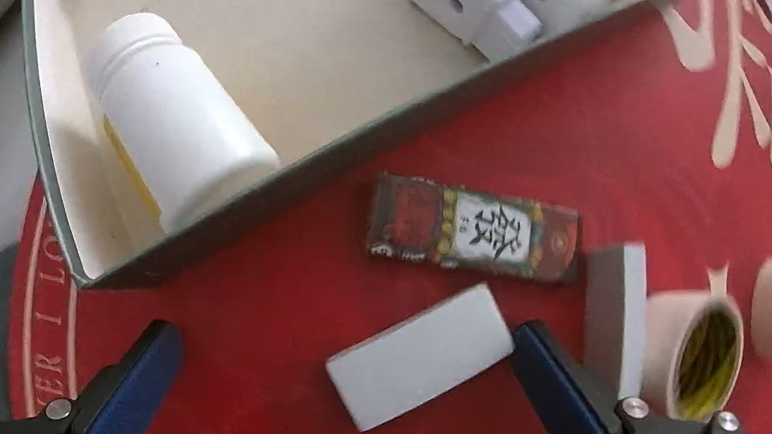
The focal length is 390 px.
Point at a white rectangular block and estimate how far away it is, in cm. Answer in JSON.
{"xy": [420, 354], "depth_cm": 9.8}
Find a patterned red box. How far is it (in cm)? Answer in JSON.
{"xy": [475, 237], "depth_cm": 10.4}
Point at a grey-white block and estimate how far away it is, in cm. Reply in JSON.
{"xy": [616, 320], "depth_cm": 9.3}
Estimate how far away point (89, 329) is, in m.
0.108
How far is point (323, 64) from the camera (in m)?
0.120
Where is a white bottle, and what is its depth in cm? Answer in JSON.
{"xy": [177, 109], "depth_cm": 8.3}
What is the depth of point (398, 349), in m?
0.099
